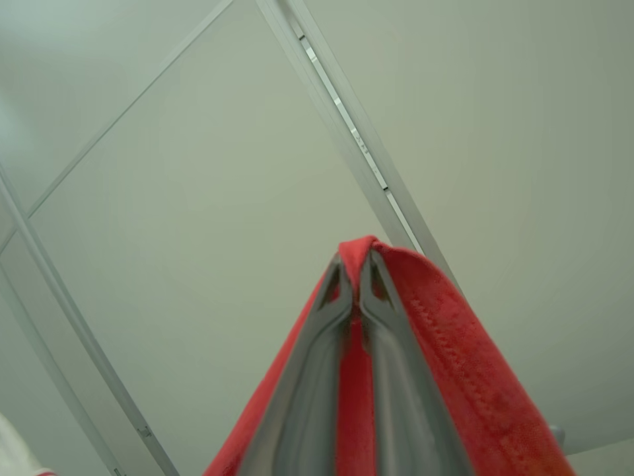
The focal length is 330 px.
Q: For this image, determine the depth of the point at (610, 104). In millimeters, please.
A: 459
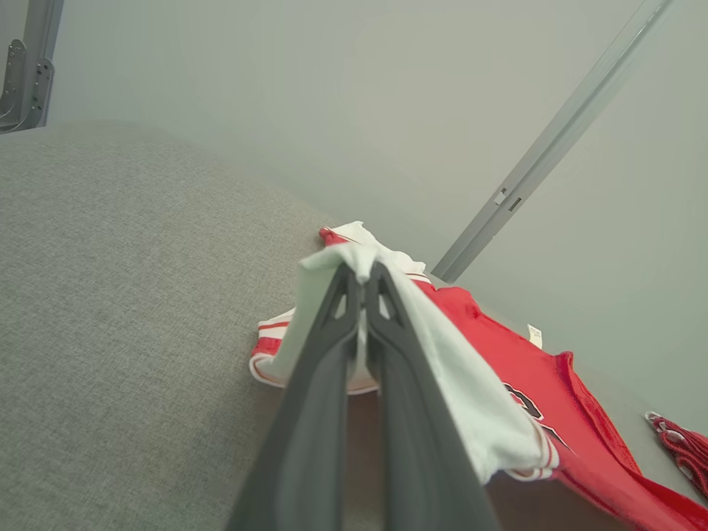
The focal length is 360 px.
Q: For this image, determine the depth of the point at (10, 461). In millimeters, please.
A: 151
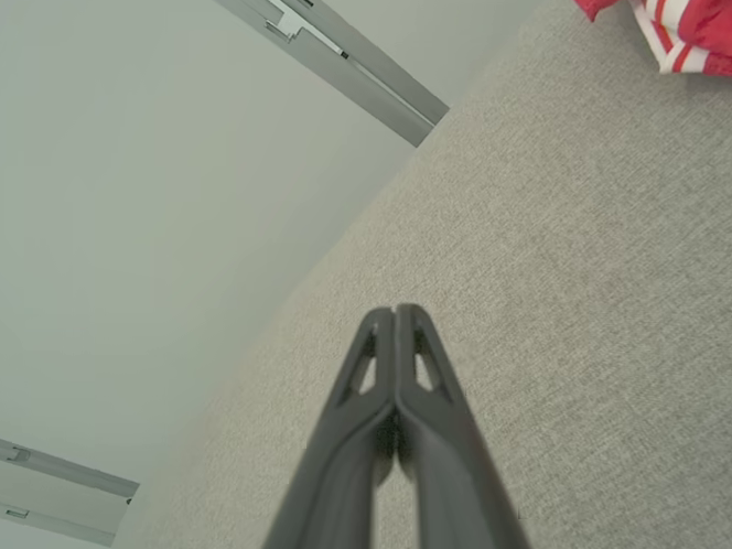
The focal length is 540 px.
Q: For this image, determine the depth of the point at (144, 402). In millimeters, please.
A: 1057
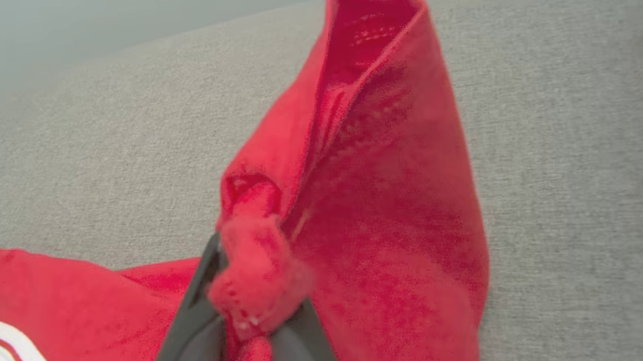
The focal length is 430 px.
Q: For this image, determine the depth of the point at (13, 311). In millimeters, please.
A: 202
